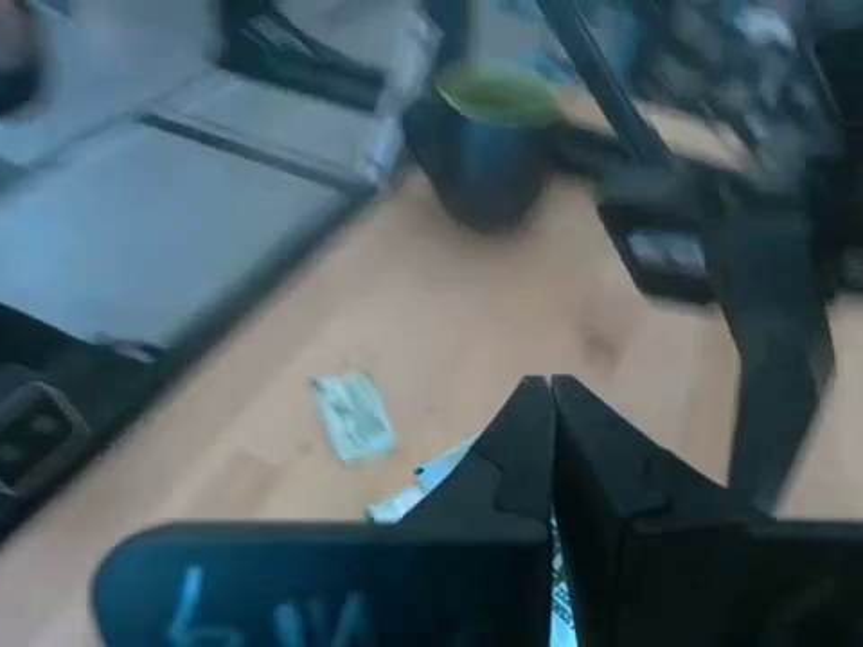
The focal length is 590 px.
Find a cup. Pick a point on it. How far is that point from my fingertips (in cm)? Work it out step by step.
Where the fingertips would meet: at (543, 420), depth ≈ 10.9 cm
Cup: at (479, 124), depth ≈ 40.6 cm
Ahead = object depth - fingertip depth = 40.6 - 10.9 = 29.7 cm
Right of the fingertips ≈ -1.5 cm
Down from the fingertips ≈ -15.4 cm
Straight-line distance = sqrt(ahead^2 + right^2 + down^2) = sqrt(29.7^2 + (-1.5)^2 + (-15.4)^2) = 33.5 cm
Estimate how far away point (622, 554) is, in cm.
6.5
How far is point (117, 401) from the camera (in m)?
0.33
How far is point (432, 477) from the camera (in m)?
0.32
